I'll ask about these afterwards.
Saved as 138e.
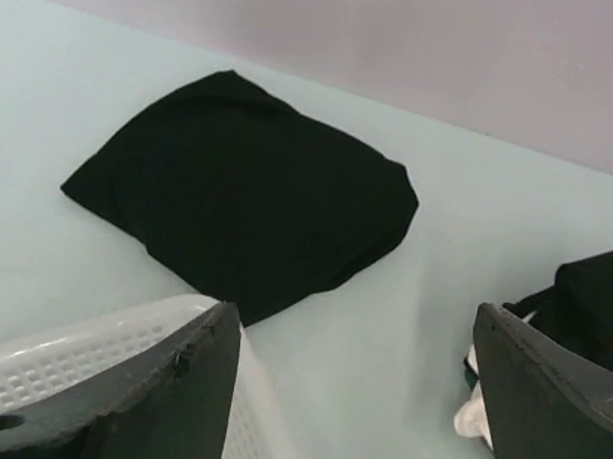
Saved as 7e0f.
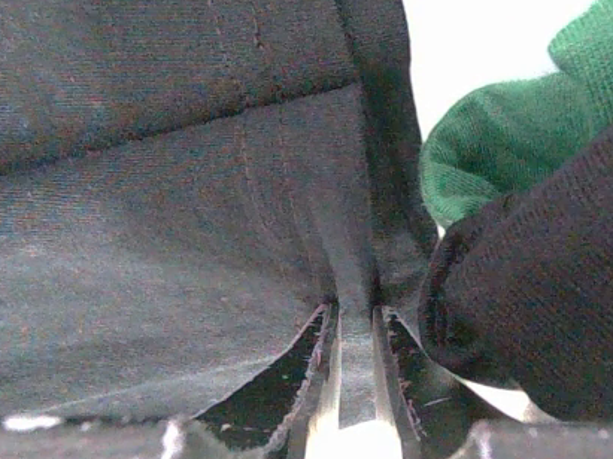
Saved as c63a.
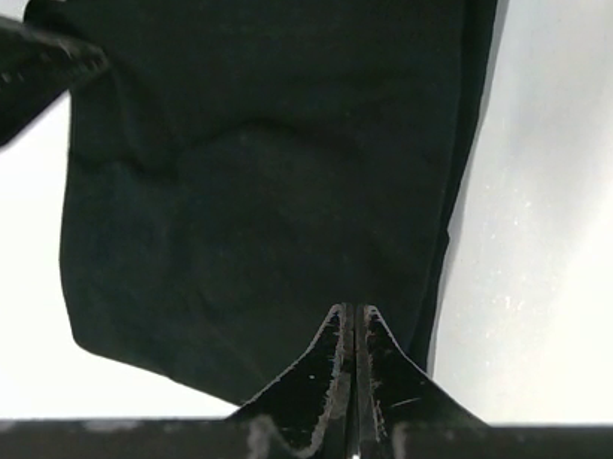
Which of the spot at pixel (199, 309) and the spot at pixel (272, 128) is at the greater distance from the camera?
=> I'd go with the spot at pixel (199, 309).
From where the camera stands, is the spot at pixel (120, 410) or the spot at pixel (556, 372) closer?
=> I'd say the spot at pixel (556, 372).
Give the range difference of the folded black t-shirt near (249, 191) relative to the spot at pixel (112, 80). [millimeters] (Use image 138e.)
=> Just about -118 mm.
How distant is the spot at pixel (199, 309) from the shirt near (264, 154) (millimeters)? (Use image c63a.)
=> That's roughly 100 mm.
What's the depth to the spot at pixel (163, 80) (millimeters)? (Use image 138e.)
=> It's about 648 mm away.
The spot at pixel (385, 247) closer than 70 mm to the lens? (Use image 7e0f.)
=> nope
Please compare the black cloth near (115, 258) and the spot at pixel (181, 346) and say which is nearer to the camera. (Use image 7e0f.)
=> It looks like the black cloth near (115, 258) is nearer.
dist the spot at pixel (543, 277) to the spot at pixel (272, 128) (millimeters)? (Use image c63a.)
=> Around 138 mm, point to point.
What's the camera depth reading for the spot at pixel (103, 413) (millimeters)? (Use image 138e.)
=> 81 mm or so.
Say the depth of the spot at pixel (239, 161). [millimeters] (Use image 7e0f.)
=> That's 112 mm.
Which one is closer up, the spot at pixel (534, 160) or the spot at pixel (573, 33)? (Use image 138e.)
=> The spot at pixel (573, 33) sits closer.
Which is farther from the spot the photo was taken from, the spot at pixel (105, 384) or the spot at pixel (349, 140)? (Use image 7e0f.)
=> the spot at pixel (105, 384)
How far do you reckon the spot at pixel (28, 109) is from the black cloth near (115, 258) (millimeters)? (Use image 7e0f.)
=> Somewhere around 32 mm.
